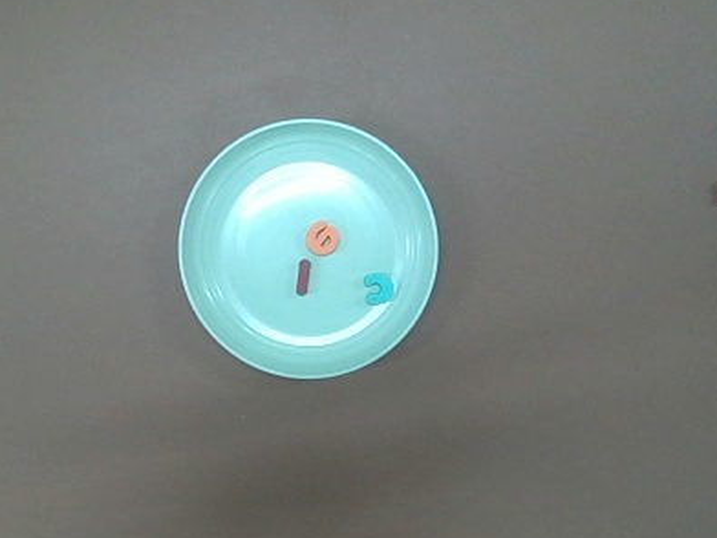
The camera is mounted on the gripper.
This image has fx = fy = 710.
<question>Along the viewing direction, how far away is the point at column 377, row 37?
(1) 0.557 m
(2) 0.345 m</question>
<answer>(1)</answer>
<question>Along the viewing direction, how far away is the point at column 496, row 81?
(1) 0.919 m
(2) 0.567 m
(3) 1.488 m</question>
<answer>(2)</answer>
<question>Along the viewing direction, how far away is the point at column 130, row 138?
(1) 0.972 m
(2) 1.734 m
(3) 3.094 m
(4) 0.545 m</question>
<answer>(4)</answer>
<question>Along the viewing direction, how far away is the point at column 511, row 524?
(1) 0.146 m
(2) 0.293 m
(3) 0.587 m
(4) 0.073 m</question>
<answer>(3)</answer>
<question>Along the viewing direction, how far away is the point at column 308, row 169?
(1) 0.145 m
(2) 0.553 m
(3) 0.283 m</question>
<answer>(2)</answer>
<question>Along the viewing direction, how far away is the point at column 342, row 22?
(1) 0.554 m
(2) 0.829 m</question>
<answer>(1)</answer>
